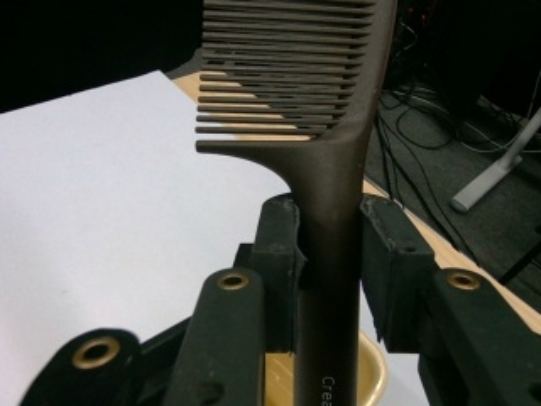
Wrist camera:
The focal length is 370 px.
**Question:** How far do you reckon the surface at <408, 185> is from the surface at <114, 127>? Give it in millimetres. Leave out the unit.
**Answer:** 1172

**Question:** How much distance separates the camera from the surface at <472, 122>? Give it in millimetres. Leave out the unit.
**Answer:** 1660

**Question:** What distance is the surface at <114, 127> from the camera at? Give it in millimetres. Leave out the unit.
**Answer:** 434

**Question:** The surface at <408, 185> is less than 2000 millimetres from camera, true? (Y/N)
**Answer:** Y

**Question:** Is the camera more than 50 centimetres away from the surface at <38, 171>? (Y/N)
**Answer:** N

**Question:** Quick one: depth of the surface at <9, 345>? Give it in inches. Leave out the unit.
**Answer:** 10.7

